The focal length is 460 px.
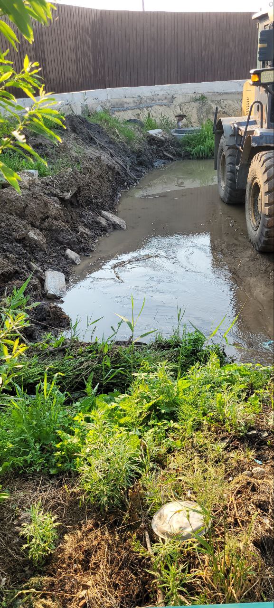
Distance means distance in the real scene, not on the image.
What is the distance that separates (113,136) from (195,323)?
26.8ft

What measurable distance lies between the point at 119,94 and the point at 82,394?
40.3 ft

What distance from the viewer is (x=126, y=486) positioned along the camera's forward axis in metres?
2.25

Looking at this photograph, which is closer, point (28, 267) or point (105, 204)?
point (28, 267)

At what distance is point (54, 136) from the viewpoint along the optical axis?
5.38 feet

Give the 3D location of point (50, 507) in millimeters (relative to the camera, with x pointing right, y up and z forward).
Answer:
(-436, -1019, 2289)

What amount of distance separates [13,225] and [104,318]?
2.07 metres

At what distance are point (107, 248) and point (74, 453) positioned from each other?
414 cm

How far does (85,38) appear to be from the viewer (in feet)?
40.0

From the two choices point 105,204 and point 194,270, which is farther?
point 105,204

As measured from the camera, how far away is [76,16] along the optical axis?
1155 cm

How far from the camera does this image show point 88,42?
40.6 feet

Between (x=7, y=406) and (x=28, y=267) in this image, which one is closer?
(x=7, y=406)

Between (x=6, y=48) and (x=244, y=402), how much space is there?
9.02 metres

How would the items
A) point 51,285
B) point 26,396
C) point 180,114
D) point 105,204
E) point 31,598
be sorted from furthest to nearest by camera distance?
point 180,114 > point 105,204 > point 51,285 > point 26,396 > point 31,598

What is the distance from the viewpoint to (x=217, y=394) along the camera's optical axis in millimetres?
2738

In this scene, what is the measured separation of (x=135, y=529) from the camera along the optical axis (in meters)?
2.12

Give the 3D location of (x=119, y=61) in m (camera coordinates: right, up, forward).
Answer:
(-0.55, 7.55, 14.17)

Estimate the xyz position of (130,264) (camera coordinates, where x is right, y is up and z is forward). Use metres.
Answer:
(-0.08, 0.48, 5.62)

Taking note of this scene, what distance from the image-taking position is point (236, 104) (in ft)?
51.6

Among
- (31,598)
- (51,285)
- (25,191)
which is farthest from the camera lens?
(25,191)

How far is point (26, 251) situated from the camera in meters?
5.60

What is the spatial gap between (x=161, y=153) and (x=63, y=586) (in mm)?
11583
